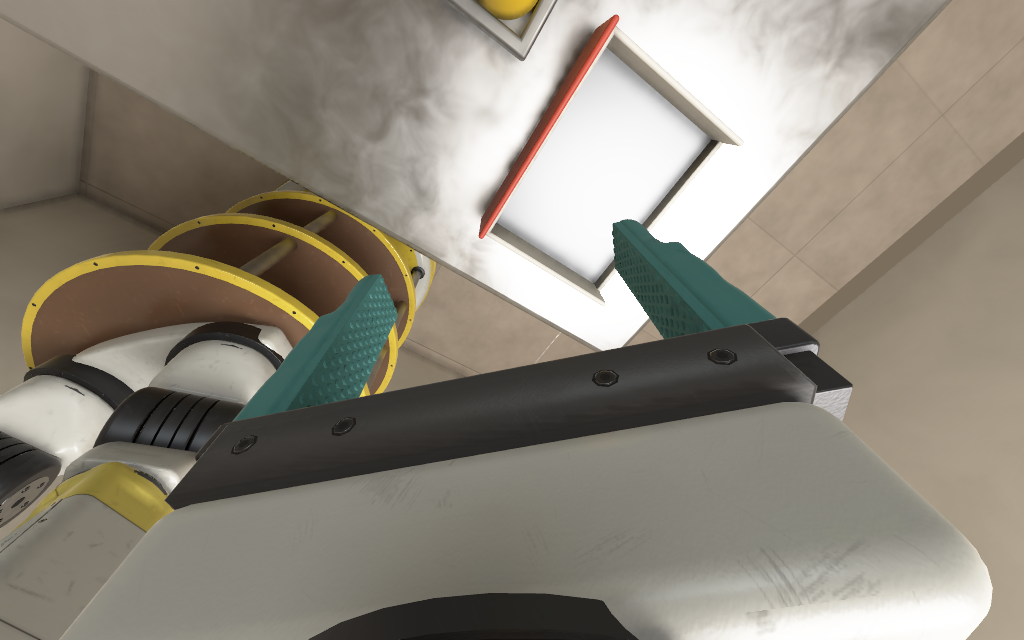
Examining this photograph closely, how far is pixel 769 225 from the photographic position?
148.8 centimetres

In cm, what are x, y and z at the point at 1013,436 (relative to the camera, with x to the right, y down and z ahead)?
(146.1, 33.9, 110.6)

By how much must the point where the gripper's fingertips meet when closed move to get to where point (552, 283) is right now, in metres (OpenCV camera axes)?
(0.076, -0.039, 0.470)

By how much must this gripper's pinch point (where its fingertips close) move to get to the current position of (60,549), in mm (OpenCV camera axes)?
(-317, 188, 88)

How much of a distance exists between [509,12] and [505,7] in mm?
26

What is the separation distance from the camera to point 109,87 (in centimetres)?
120.4

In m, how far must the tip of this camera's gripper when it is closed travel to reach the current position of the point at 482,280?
0.468

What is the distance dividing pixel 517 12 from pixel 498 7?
0.034 meters

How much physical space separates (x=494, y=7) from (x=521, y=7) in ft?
0.097

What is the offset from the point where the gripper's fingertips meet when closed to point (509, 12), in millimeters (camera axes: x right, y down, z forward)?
(3, -322, 242)

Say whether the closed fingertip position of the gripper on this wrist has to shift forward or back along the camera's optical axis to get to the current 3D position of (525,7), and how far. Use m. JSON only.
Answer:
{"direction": "forward", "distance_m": 0.240}

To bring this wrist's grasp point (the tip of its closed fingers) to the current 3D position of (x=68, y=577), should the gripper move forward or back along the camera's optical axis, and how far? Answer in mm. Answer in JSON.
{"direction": "forward", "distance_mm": 80}

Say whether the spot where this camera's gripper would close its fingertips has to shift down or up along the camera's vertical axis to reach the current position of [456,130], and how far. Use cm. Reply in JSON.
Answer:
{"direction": "up", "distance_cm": 24.2}

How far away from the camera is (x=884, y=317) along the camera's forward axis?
5.029 feet

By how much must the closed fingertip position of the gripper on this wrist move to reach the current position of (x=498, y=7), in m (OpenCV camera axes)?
(-0.008, -0.314, 0.225)

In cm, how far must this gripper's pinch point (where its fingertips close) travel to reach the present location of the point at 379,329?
6.1

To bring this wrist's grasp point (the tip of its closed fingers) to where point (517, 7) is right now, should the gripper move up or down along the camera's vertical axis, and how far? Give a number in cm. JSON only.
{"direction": "up", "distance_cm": 31.3}

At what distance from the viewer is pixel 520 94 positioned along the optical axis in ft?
1.683

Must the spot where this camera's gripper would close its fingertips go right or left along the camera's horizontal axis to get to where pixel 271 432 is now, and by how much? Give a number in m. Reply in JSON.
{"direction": "left", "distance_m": 0.042}

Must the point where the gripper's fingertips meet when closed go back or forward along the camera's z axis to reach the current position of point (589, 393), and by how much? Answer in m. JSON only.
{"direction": "back", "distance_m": 0.118}
